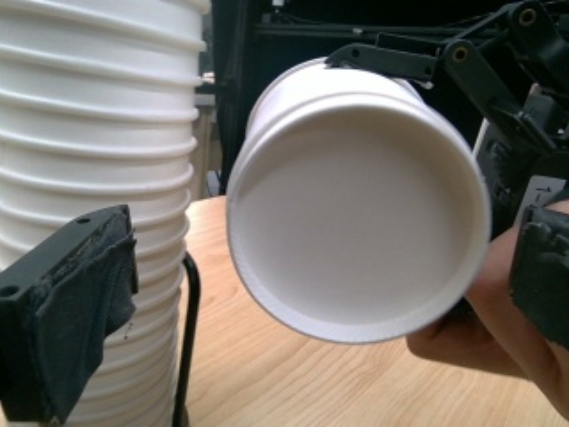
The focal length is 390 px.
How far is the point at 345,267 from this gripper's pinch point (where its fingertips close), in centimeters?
1.7

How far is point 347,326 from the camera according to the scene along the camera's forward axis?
0.118 m

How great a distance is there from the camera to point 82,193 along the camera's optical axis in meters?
0.142

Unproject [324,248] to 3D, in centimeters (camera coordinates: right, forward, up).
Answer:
(1.2, 11.4, -1.0)

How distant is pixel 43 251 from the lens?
7.1 centimetres

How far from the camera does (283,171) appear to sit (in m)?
0.106

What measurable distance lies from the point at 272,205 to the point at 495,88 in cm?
9.6

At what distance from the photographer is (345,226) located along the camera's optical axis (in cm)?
11.2

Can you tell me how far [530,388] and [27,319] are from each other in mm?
397

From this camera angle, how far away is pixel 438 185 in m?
0.107

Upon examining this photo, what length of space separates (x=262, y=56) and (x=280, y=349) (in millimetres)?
1446

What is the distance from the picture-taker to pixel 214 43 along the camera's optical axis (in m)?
1.567

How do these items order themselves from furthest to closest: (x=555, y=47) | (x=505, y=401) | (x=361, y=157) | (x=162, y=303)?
(x=505, y=401), (x=162, y=303), (x=555, y=47), (x=361, y=157)

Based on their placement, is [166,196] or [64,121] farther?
[166,196]

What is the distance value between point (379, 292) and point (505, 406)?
27.9 centimetres

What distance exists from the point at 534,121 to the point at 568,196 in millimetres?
29

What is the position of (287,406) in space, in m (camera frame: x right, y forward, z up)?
(0.002, 0.285, -0.143)

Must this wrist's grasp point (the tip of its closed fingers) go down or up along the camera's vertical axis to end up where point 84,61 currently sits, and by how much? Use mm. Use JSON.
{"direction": "up", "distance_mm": 54}

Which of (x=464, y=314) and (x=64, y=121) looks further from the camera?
(x=464, y=314)

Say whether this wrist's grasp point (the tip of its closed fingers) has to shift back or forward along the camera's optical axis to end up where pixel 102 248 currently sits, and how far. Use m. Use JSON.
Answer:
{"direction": "back", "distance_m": 0.031}

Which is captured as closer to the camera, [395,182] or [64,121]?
[395,182]

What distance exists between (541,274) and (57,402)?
0.095 meters

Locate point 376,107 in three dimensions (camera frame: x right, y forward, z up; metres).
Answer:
(0.023, 0.098, 0.027)

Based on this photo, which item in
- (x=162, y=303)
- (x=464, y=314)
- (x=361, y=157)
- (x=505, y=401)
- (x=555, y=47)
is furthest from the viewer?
(x=505, y=401)

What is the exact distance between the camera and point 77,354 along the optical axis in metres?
0.072

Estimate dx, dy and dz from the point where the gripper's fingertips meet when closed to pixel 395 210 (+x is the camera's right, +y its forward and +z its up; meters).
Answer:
(0.022, -0.001, 0.003)

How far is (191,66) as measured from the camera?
163 mm
